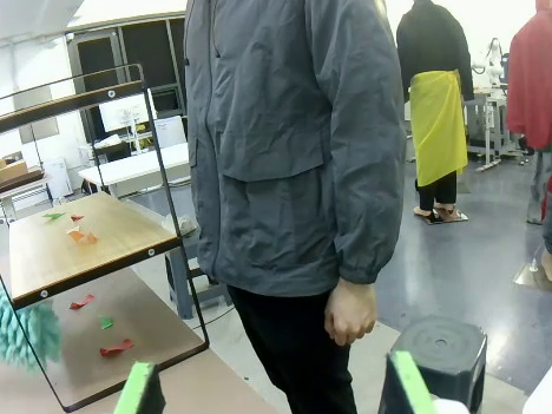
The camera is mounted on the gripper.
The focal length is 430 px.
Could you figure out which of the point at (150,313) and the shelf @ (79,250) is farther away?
The point at (150,313), I'd say.
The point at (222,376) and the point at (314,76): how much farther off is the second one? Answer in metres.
About 0.120 m.
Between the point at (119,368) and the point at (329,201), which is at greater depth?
The point at (329,201), it's more distant.
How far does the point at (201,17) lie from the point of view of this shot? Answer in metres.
It's about 0.697 m away.
